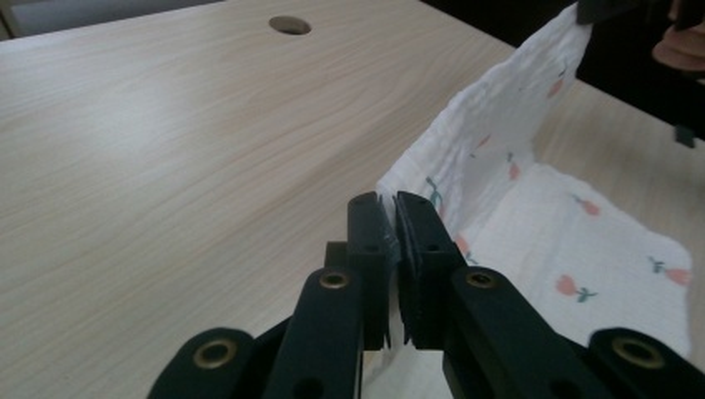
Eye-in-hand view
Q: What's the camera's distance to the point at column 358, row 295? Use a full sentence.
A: From the lens, the point at column 358, row 295 is about 7 cm away.
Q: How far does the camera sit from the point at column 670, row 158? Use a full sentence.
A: The depth at the point at column 670, row 158 is 39 cm.
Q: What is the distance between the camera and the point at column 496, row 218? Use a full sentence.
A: The distance between the lens and the point at column 496, row 218 is 28 cm.
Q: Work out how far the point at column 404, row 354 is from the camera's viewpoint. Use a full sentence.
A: The point at column 404, row 354 has a depth from the camera of 19 cm.
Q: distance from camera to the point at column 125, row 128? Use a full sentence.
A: The distance from the camera to the point at column 125, row 128 comes out to 26 cm.
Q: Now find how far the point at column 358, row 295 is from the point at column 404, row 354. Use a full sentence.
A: The 3D distance between the point at column 404, row 354 and the point at column 358, row 295 comes to 15 cm.
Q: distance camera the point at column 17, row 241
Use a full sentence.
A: The point at column 17, row 241 lies at roughly 19 cm from the camera.
